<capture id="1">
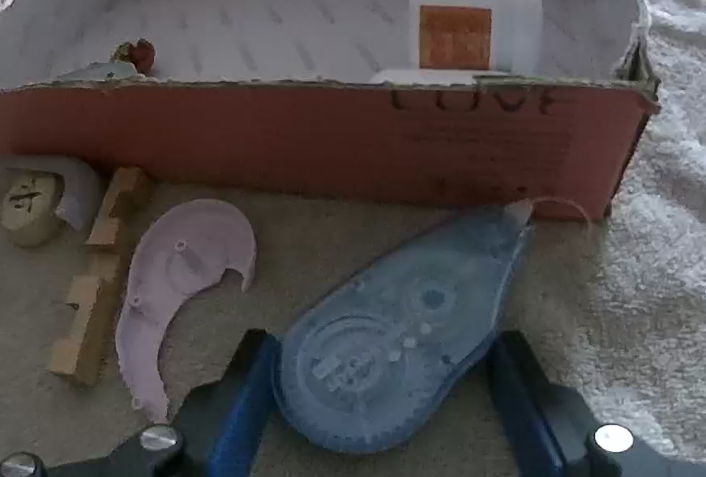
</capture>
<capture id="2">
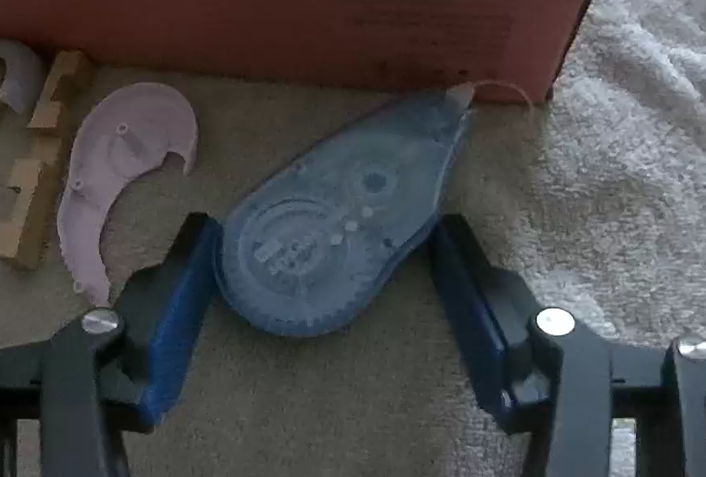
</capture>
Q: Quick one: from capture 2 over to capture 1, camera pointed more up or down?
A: up
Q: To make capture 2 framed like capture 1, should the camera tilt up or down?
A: up
